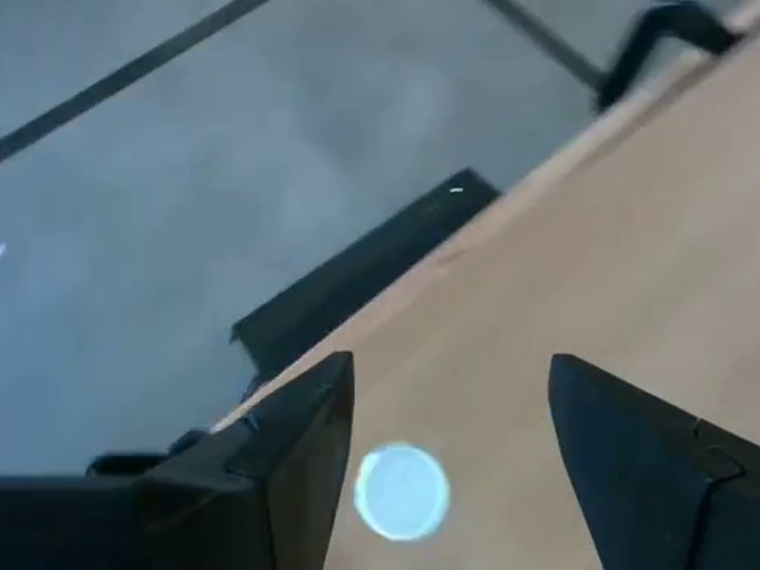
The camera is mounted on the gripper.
[request] What is the separation between the fingertips and the white cap at (x=402, y=488)?
A) 3 cm B) 6 cm
[reply] B)
